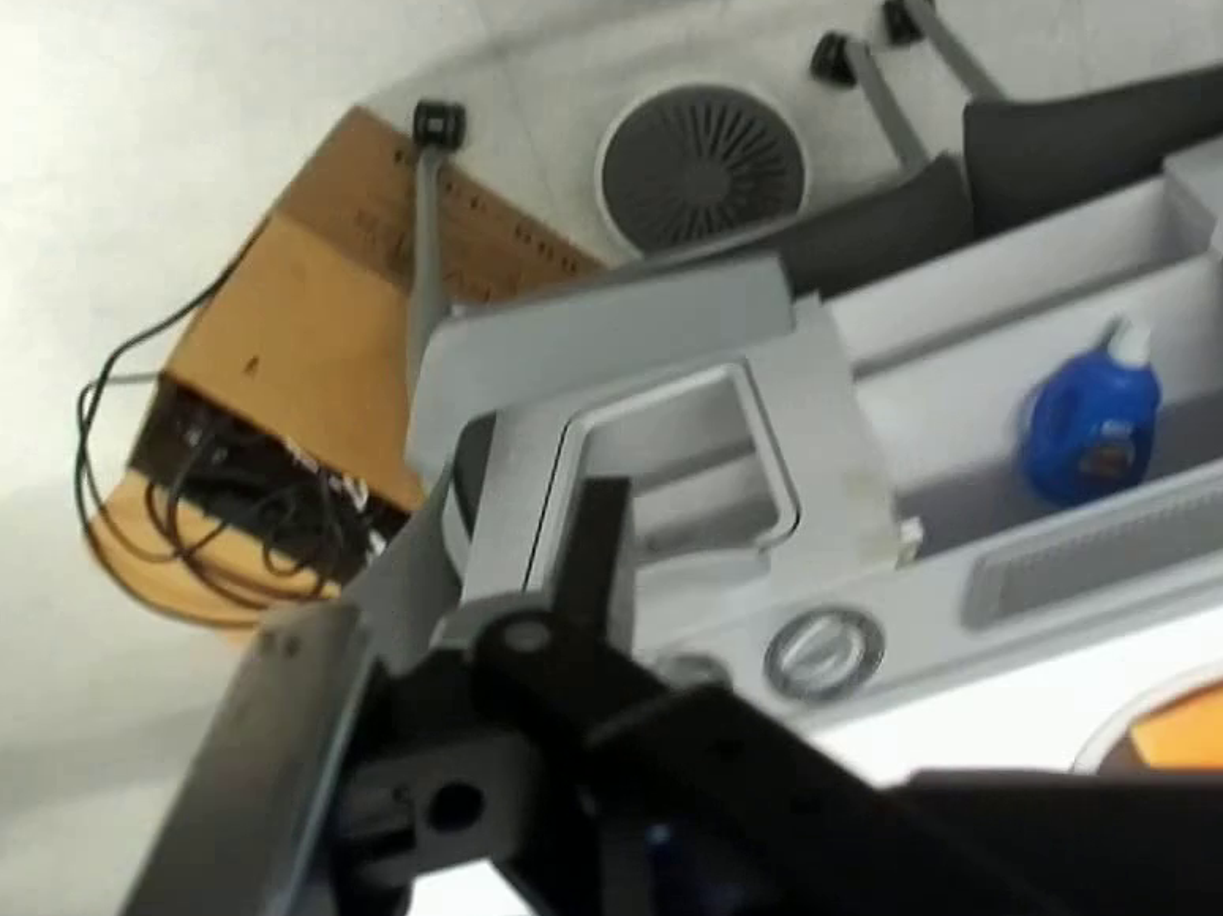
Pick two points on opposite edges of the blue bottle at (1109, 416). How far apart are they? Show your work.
Physical span ≈ 7.2 cm
Opposite edges: (1036, 398), (1154, 427)
Apparent span = √((1154 - 1036)² + (427 - 398)²) = 122 px
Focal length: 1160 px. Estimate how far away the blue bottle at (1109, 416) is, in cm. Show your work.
Distance = focal length · physical span / apparent span = 1160 · 7.2 / 122 = 68.5 cm
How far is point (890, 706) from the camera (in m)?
0.503
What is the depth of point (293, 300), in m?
0.971
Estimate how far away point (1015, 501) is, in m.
0.768
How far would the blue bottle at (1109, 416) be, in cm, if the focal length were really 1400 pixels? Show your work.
Distance = focal length · physical span / apparent span = 1400 · 7.2 / 122 = 82.6 cm
